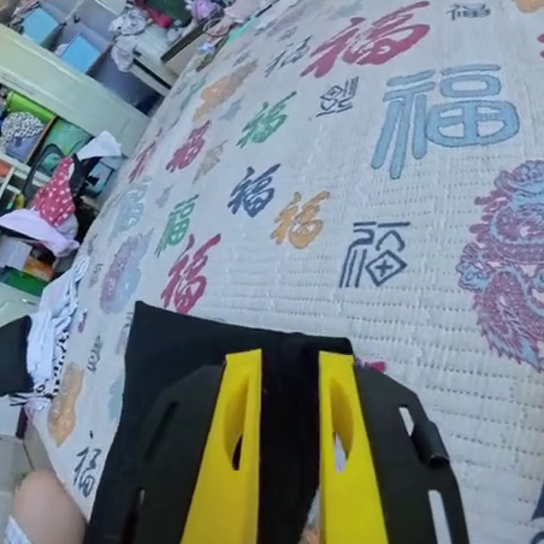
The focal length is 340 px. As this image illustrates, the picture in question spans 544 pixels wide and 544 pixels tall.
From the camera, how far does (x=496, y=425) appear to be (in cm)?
15.1

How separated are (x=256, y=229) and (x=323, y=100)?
199 mm

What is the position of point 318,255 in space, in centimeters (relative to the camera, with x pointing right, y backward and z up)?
(4.0, -30.0, 1.5)

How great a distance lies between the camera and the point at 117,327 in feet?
1.726

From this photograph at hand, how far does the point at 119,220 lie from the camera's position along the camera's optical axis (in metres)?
0.767

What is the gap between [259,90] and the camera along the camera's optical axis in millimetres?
573

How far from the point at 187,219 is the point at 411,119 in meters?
0.332

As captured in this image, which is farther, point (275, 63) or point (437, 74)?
point (275, 63)

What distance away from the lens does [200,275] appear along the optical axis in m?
0.408

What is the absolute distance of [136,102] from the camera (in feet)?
8.256

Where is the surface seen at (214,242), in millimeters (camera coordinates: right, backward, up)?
(-69, -416, 37)

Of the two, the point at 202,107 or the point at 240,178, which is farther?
the point at 202,107

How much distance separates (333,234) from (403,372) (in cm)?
14.1

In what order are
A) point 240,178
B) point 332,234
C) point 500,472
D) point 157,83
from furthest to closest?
point 157,83 → point 240,178 → point 332,234 → point 500,472

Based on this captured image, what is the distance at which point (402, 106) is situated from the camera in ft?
1.068

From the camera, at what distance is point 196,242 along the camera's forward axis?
0.449 meters

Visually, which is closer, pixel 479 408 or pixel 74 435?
pixel 479 408

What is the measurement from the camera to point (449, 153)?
0.857 ft

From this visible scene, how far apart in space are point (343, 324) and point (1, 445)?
10.740 ft

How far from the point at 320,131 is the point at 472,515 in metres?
0.393

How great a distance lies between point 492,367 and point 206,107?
2.484 feet

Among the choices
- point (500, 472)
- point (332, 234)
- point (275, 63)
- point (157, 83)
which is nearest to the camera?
point (500, 472)

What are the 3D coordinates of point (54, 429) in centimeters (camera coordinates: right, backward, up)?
(-45.6, -56.2, -29.1)
